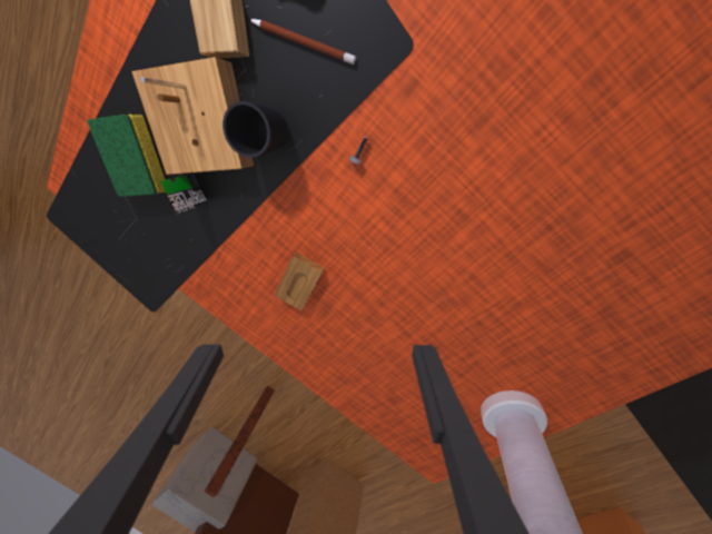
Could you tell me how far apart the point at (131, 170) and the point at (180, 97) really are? around 5.1 inches
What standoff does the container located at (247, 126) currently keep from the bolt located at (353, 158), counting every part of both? around 3.1 inches
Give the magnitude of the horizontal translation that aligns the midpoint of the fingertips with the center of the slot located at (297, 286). around 7.4 inches
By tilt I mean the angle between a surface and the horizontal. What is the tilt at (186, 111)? around 0 deg
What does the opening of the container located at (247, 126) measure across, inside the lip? around 1.9 inches
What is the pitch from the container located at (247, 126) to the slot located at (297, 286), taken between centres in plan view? around 8.1 inches
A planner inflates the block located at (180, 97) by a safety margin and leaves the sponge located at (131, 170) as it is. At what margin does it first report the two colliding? around 1.2 inches
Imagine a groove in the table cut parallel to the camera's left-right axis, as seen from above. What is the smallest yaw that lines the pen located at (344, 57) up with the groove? around 19 deg
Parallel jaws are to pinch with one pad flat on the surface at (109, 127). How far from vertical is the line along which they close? around 0 deg
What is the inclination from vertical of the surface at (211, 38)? around 90 deg
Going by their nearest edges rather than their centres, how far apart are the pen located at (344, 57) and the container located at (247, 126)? around 2.7 inches
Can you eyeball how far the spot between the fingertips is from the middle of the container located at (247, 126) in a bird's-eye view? around 6.4 inches
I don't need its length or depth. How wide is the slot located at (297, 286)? around 0.8 inches
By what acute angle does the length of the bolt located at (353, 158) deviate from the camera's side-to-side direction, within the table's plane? around 63 deg
